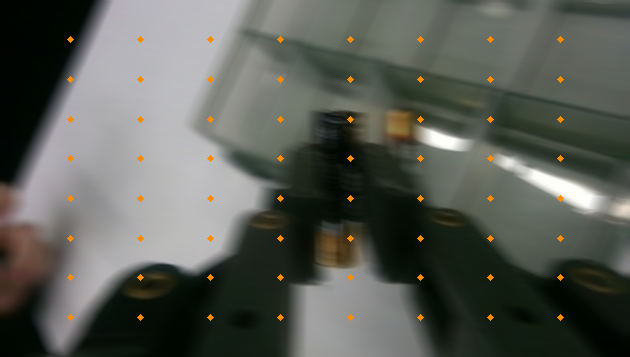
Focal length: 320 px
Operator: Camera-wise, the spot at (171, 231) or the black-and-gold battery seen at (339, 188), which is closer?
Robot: the black-and-gold battery seen at (339, 188)
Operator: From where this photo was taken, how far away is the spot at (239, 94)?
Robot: roughly 0.203 metres
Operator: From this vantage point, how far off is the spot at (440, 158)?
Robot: roughly 0.157 metres
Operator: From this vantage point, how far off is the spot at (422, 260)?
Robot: roughly 0.075 metres
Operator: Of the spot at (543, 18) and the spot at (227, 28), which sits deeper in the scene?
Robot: the spot at (227, 28)
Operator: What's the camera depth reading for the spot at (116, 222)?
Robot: roughly 0.288 metres
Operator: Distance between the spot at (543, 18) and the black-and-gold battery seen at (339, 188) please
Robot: roughly 0.121 metres
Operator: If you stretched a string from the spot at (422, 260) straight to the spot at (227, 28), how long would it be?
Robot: roughly 0.255 metres
